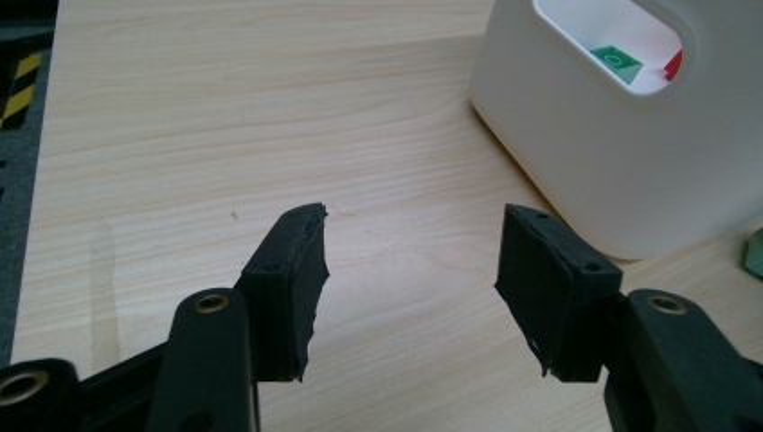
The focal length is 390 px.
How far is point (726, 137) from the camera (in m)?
0.140
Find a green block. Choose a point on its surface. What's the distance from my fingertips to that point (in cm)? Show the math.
Where the fingertips would meet: pixel (414, 242), depth ≈ 11.4 cm
Green block: pixel (621, 63), depth ≈ 30.0 cm
Forward = object depth − fingertip depth = 30.0 − 11.4 = 18.6 cm
Right of the fingertips ≈ 17.7 cm
Down from the fingertips ≈ -12.6 cm
Distance = √(forward² + right² + down²) = √(18.6² + 17.7² + (-12.6)²) = 28.6 cm
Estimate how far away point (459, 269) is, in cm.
20.1
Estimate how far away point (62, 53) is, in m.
0.258
